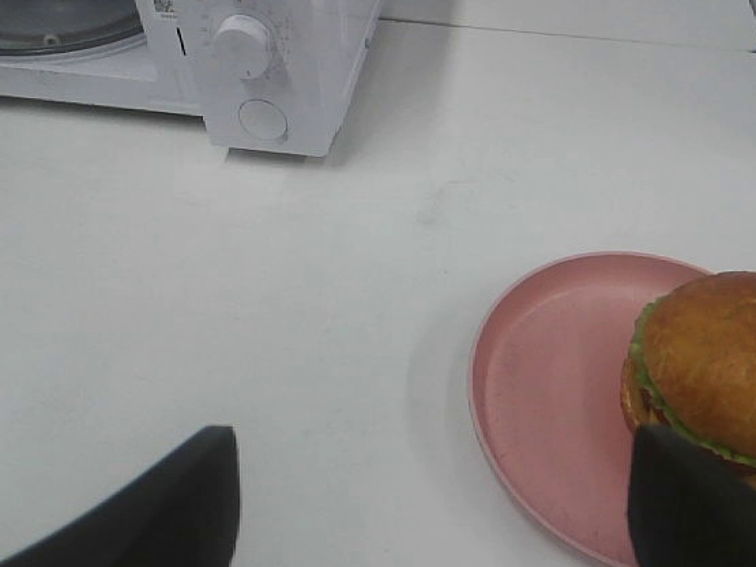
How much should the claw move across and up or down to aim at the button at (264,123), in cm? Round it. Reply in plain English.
Depth aside, aligning with the button at (264,123) needs a move of 12cm to the left and 1cm up.
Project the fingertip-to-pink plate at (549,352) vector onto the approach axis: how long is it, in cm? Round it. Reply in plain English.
In the gripper's forward direction, the gap from the tips to the pink plate at (549,352) measures 27cm.
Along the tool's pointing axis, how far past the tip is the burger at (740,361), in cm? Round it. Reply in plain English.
Along where the gripper points, the separation between its tips and the burger at (740,361) is 17cm.
